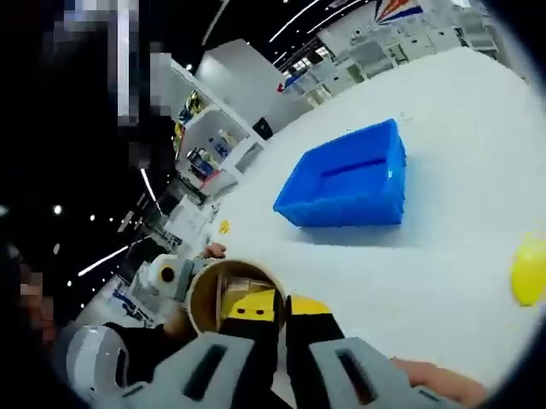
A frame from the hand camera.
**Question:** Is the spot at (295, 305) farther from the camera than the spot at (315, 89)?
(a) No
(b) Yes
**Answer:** a

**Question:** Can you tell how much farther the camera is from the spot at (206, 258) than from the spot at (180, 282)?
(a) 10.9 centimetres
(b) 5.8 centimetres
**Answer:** b

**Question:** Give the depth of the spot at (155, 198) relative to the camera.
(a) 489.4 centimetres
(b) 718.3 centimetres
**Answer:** a

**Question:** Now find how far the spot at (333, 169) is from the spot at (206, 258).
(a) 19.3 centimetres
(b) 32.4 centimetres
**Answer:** b

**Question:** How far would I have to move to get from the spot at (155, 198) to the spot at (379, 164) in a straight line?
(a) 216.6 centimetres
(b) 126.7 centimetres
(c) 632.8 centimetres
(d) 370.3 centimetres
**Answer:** c

